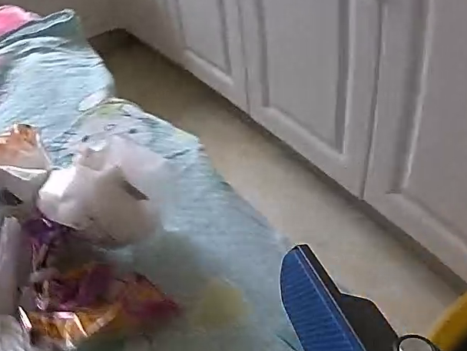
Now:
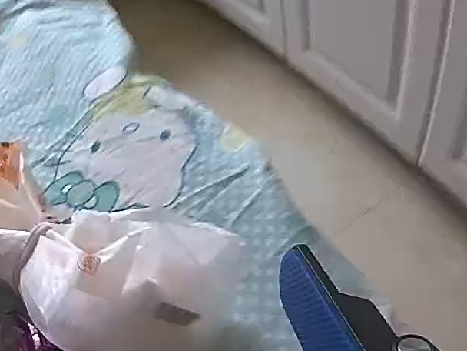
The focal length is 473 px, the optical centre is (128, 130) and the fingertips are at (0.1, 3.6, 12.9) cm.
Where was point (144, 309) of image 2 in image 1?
[115, 181]
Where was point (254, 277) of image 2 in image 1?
[190, 206]
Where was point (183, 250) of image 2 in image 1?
[137, 156]
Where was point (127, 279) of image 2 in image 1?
[106, 164]
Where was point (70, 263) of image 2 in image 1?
[74, 166]
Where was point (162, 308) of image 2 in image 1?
[125, 184]
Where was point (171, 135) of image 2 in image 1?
[137, 131]
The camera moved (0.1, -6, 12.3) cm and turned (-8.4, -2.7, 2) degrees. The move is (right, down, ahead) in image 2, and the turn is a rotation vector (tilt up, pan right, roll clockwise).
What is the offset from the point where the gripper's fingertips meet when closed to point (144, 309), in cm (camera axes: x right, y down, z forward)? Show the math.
In image 1: (115, 181)
Lens distortion: small
With the camera's turn undone = (115, 181) rotated by (8.4, 2.7, -2) degrees = (138, 111)
Disparity in y = 111 − 309 = -198 px
Pixels from centre = 111 − 130 = -19 px
Depth = (focal length × move down − pixels from centre × move ahead) / disparity = (473 × (-6) − (-19) × 12.3) / (-198) = (-2838 − (-233.7)) / (-198) = -2604.3 / (-198) = 13.2 cm
Right of the camera ≈ 0.5 cm
Down from the camera ≈ 5.3 cm
From the fingertips = (right, down, depth) − fingertips = (0.5, 5.3, 13.2) − (0.1, 3.6, 12.9) = (0.4, 1.7, 0.3) cm
Between the fingers? maybe
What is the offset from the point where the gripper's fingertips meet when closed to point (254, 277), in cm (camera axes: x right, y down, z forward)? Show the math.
In image 1: (190, 206)
Lens distortion: large, but it mostly cancels out here
With the camera's turn undone = (190, 206) rotated by (8.4, 2.7, -2) degrees = (213, 134)
Disparity in y = 134 − 277 = -143 px
Pixels from centre = 134 − 130 = 4 px
Depth = (focal length × move down − pixels from centre × move ahead) / disparity = (473 × (-6) − 4 × 12.3) / (-143) = (-2838 − 49.2) / (-143) = -2887.2 / (-143) = 20.2 cm
Right of the camera ≈ 5.7 cm
Down from the camera ≈ 6.7 cm
From the fingertips = (right, down, depth) − fingertips = (5.7, 6.7, 20.2) − (0.1, 3.6, 12.9) = (5.6, 3.1, 7.3) cm
Between the fingers? no
